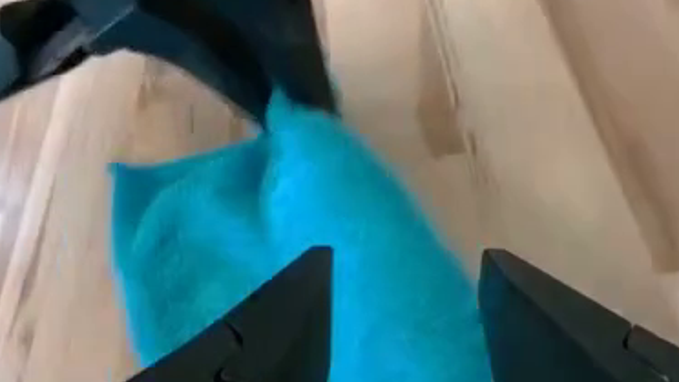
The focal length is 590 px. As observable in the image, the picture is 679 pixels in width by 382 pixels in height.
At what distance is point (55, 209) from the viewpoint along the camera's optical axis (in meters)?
0.236

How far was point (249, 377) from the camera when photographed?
6.2 cm

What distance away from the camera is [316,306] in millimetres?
84

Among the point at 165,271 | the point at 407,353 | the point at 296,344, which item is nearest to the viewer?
the point at 296,344

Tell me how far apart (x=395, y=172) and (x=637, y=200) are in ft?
0.253

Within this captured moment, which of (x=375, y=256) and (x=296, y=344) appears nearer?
(x=296, y=344)

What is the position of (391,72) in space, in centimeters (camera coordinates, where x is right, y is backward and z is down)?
(2.1, -22.9, -4.6)

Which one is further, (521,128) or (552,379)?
(521,128)

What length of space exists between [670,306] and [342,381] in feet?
0.297

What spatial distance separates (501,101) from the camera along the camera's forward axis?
208 mm

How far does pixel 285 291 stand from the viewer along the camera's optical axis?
0.281 ft

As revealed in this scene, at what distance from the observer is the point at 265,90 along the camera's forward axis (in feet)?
0.690

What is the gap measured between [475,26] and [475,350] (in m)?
0.134

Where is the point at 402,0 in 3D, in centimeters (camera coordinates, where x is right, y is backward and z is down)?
(2.7, -25.0, -8.1)

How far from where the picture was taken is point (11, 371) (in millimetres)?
200

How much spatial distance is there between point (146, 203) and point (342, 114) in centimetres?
7.9

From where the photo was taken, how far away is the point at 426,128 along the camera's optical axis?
8.26 inches

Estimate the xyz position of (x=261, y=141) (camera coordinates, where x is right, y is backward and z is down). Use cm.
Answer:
(-2.8, -21.8, -1.8)

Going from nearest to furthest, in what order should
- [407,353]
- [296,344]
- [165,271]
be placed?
[296,344] < [407,353] < [165,271]

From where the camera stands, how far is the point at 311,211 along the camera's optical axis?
0.177 m

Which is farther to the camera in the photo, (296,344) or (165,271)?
(165,271)

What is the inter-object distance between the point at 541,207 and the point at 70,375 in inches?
6.25
